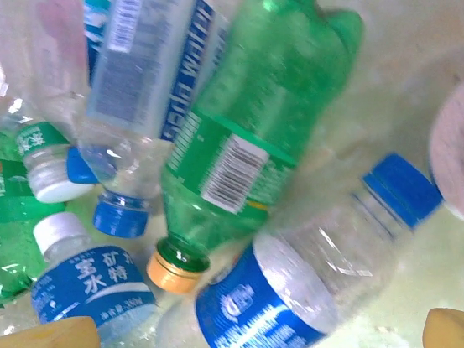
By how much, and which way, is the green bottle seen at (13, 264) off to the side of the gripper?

17.0 centimetres to the left.

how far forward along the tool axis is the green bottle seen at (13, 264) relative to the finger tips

Around 11.7 centimetres.

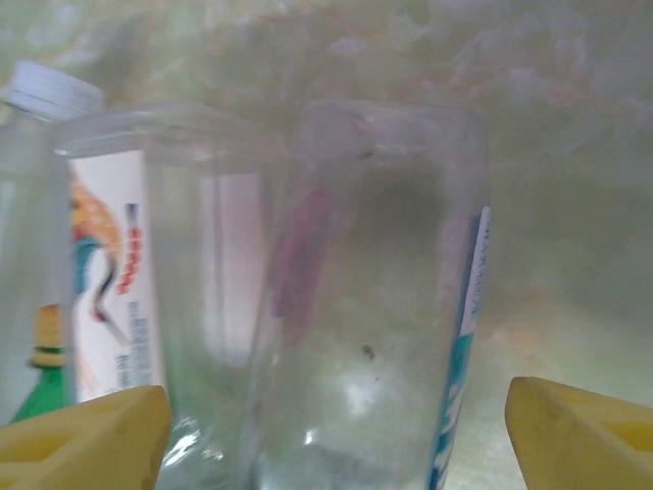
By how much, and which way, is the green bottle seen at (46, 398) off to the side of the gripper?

10.2 centimetres to the left.

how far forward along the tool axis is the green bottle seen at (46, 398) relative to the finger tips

Around 3.5 centimetres.

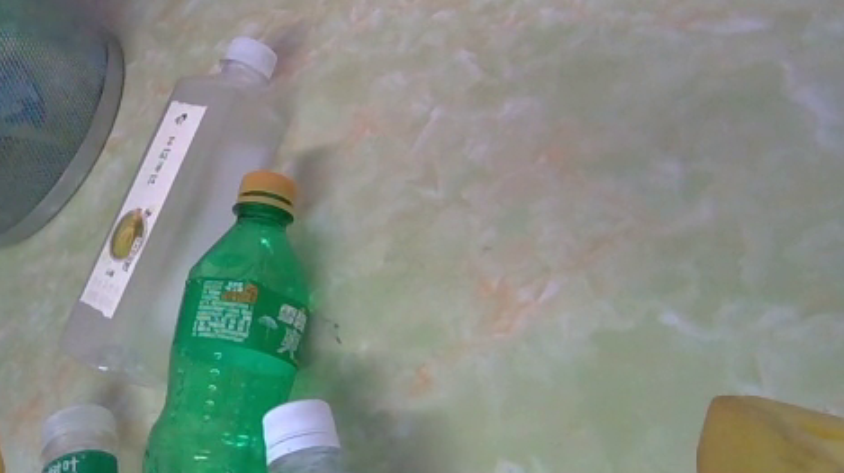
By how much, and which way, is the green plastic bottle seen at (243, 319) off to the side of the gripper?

4.3 centimetres to the left.

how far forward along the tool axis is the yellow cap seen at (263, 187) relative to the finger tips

Around 25.3 centimetres.

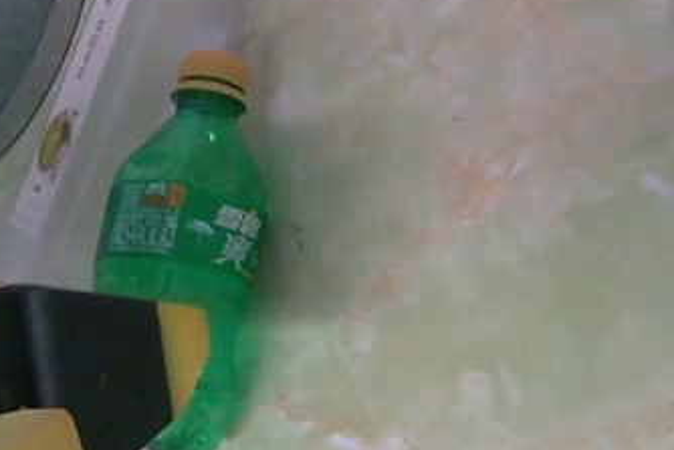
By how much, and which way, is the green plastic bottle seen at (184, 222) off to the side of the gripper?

10.4 centimetres to the left.

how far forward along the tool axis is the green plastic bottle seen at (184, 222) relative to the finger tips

Around 18.4 centimetres.

